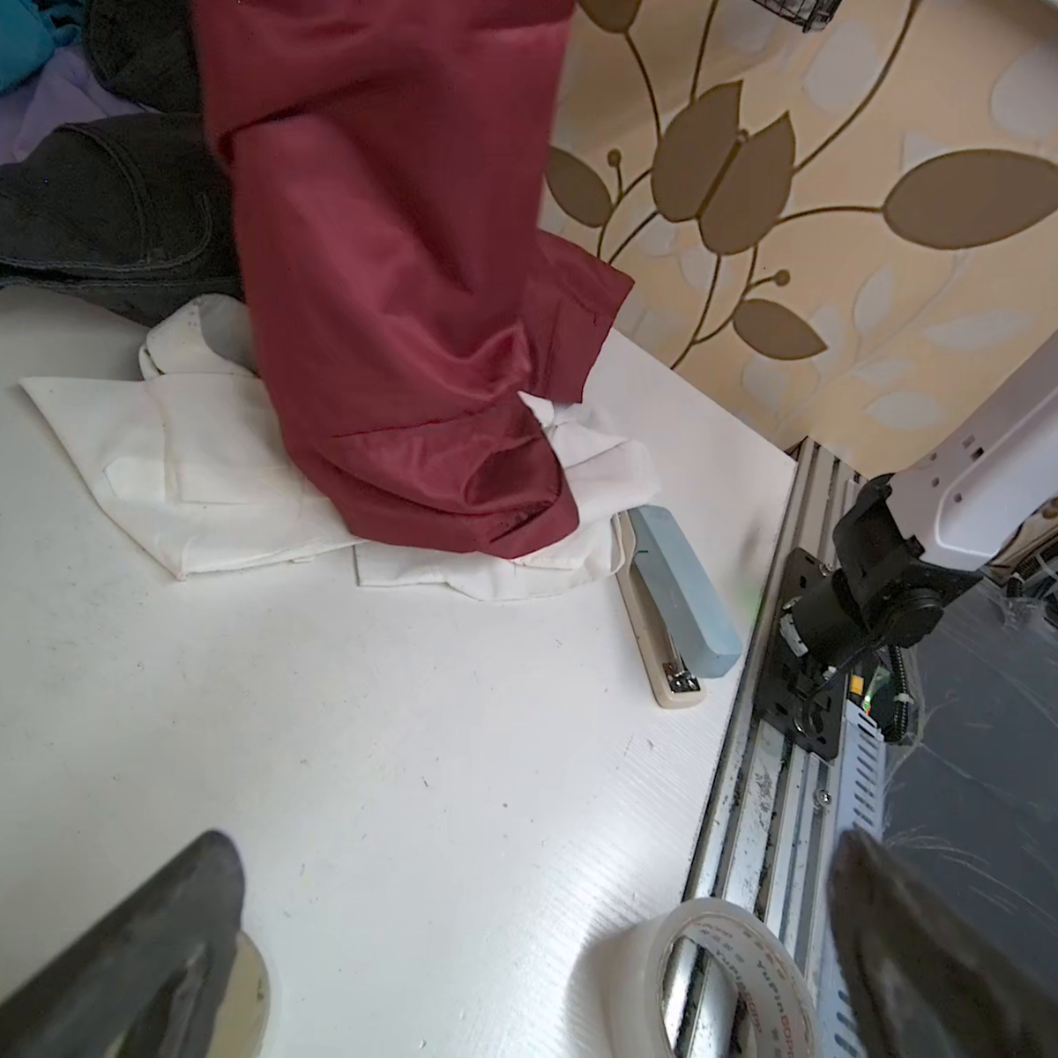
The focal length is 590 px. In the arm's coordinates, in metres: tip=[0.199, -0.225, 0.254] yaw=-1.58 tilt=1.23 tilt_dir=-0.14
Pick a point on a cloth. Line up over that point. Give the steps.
Cloth: at (377, 108)
Where the gripper would land: (342, 1019)
Gap right in the image ≈ -0.071 m, after correcting for the viewing angle (in raw pixels, the point is right of the landing spot)
Gap up in the image ≈ 0.259 m
Image right, in the arm's axes = (cos(yaw), sin(yaw)) = (cos(-1.58), sin(-1.58)) = (-0.009, -1.000)
Image up, in the arm's axes = (-sin(yaw), cos(yaw)) = (1.000, -0.009)
Move = gap right * image right + gap up * image up = -0.071 * (-0.009, -1.000) + 0.259 * (1.000, -0.009) = (0.260, 0.069) m
New position = tip + move = (0.199, -0.225) + (0.260, 0.069) = (0.459, -0.156) m
Distance to move = sqrt(0.260^2 + 0.069^2) = 0.269 m
Lined up to begin with (within 0.02 m)? 0.269 >= 0.02, so no
